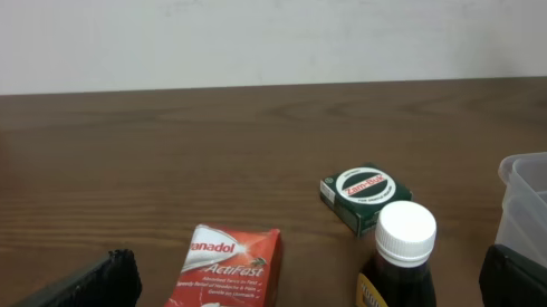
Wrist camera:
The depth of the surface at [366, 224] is 0.322 m.
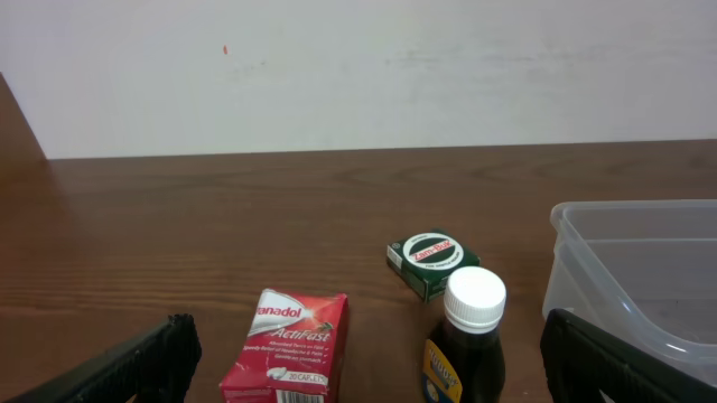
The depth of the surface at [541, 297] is 0.326 m.
